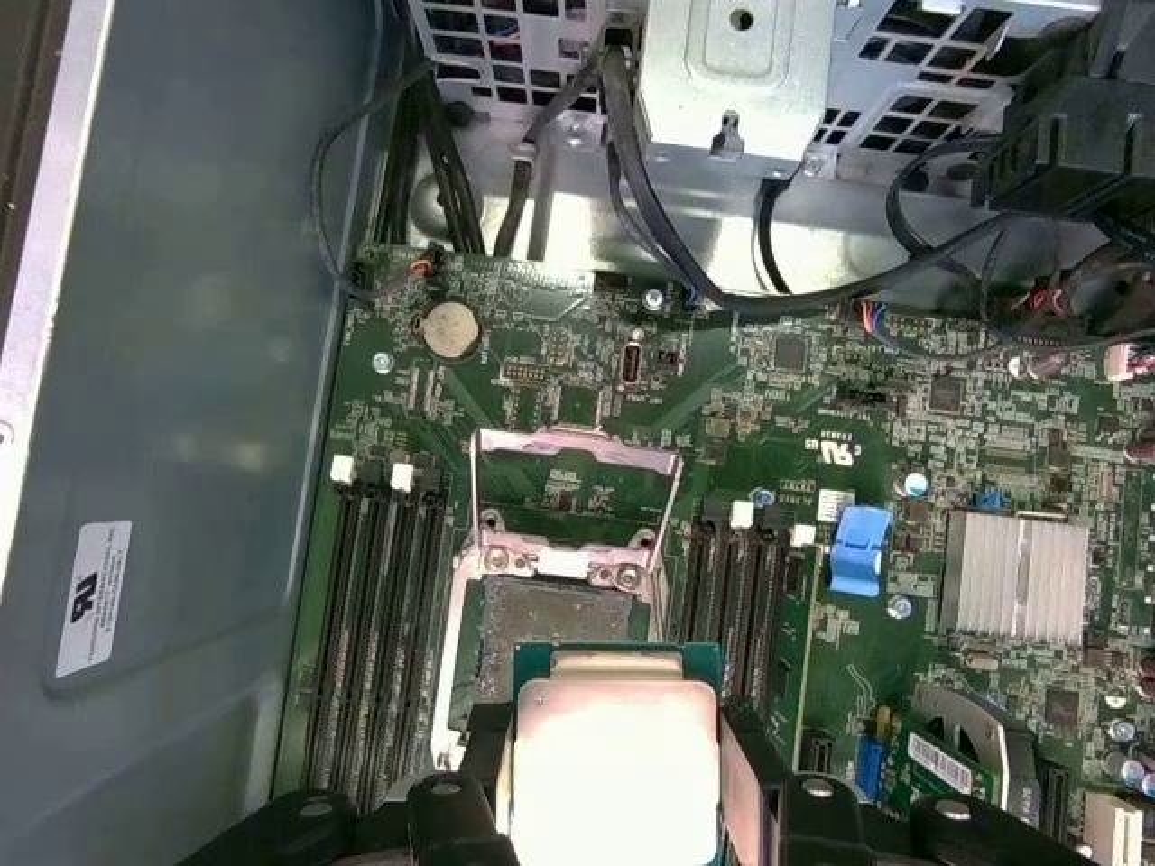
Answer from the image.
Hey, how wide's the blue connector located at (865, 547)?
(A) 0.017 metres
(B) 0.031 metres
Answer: A
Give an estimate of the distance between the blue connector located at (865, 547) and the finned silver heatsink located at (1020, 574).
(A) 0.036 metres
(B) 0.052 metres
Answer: B
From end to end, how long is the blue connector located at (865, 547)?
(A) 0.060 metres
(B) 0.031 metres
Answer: B
